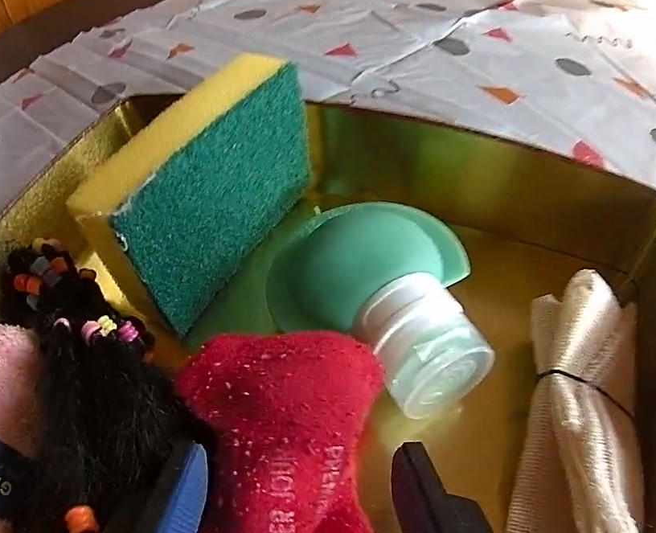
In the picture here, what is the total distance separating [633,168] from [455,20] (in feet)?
0.727

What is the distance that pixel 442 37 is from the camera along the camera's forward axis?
375 millimetres

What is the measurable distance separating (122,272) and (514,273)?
16.2cm

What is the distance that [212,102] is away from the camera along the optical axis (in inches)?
6.90

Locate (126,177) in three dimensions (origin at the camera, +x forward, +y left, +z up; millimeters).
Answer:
(151, 65, 31)

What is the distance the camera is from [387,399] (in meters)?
0.173

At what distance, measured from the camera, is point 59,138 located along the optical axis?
320mm

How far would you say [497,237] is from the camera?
224 millimetres

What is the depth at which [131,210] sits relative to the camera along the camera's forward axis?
0.146 meters

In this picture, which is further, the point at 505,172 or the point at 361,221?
the point at 505,172

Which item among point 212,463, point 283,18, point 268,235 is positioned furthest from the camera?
point 283,18

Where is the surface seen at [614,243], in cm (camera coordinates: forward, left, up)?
(19.7, -13.0, 1.3)

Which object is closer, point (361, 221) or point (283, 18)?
point (361, 221)

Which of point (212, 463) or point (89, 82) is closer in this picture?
point (212, 463)

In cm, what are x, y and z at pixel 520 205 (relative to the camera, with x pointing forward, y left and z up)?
(21.0, -8.6, 2.9)

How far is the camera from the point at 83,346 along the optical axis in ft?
0.481

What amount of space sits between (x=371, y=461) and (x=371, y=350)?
42 millimetres

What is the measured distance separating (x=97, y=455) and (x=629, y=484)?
0.513 feet

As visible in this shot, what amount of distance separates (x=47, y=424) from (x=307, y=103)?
17.0 cm

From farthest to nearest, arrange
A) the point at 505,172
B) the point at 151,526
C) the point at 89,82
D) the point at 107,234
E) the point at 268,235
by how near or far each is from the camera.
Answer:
1. the point at 89,82
2. the point at 268,235
3. the point at 505,172
4. the point at 107,234
5. the point at 151,526

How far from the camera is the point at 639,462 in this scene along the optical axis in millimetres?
132

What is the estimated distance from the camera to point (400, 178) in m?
0.228

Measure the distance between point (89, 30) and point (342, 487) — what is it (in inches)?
21.49
